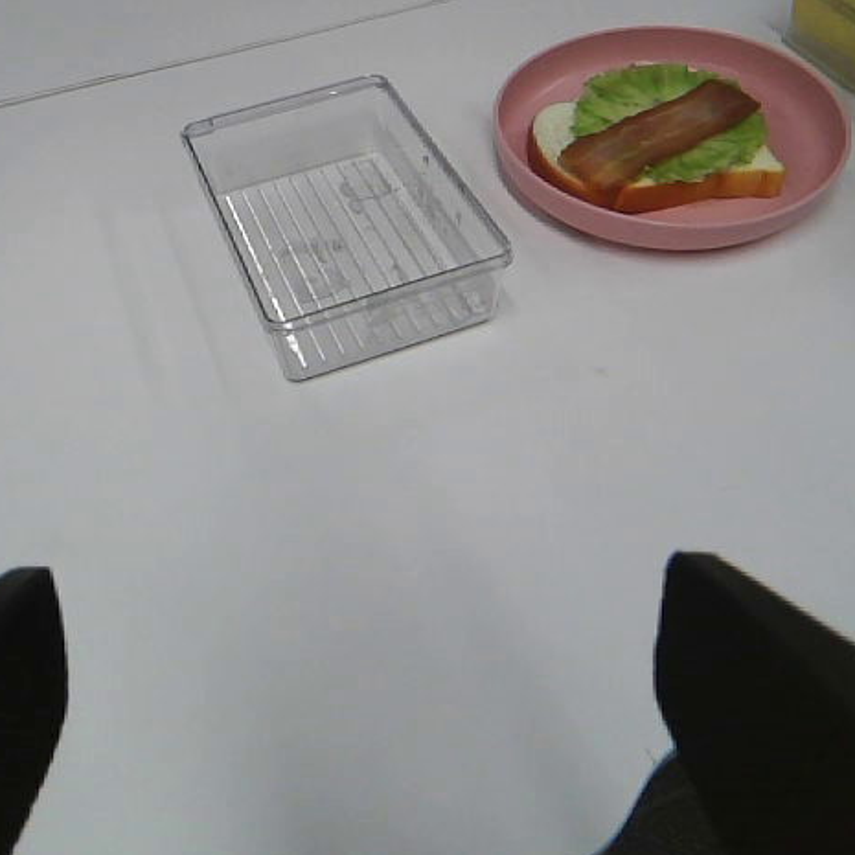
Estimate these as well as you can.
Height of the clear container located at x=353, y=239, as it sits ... 0.049 m
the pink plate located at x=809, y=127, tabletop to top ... 0.031 m
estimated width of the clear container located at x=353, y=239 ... 0.137 m
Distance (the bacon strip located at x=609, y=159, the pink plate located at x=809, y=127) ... 0.136 m
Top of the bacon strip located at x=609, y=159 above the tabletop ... 0.037 m
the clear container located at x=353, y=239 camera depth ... 0.549 m
